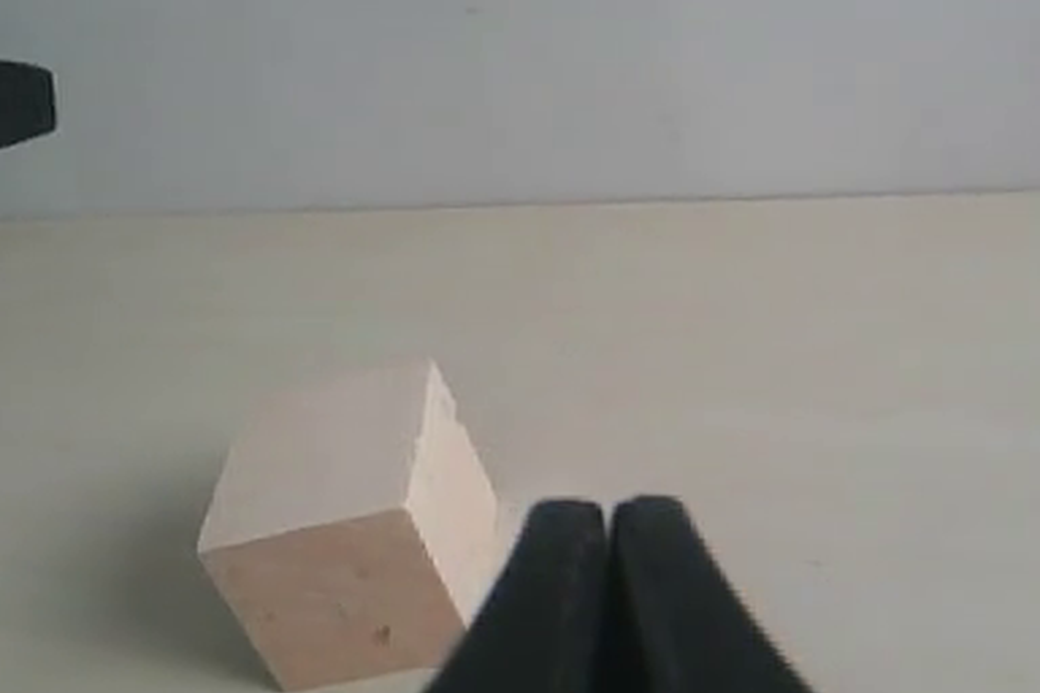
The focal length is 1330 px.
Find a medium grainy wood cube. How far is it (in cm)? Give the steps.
Pixel: (345, 542)
Opposite edges: (290, 395), (409, 668)
Span in the image = sqrt((409 - 290)^2 + (668 - 395)^2) = 298 px
Physical span: about 11.2 cm
Distance = focal length * physical span / span in the image = 1330 * 11.2 / 298 = 50.0 cm
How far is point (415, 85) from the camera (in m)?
0.743
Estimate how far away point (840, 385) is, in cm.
56.3
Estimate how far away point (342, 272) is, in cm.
76.1
